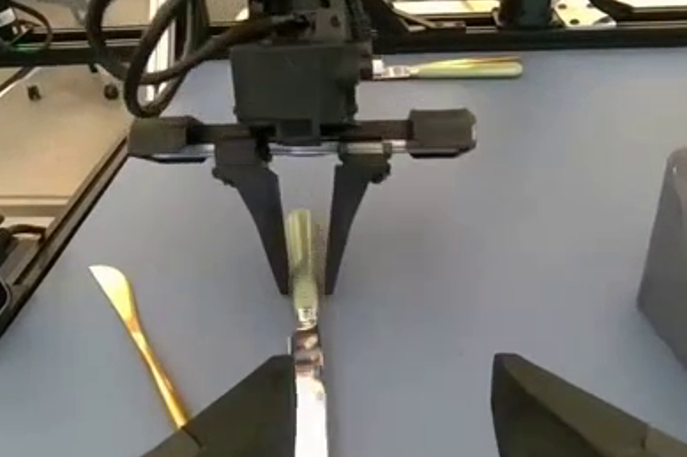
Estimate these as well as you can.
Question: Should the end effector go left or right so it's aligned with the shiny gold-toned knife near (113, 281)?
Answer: left

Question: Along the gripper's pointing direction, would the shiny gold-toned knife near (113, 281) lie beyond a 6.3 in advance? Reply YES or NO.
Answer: YES

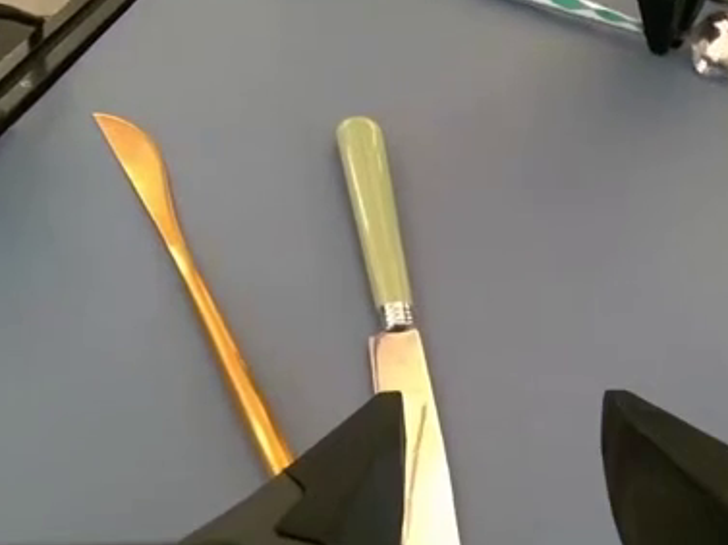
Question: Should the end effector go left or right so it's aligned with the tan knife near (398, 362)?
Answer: left

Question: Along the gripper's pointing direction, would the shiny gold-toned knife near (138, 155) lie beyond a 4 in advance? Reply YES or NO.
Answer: YES

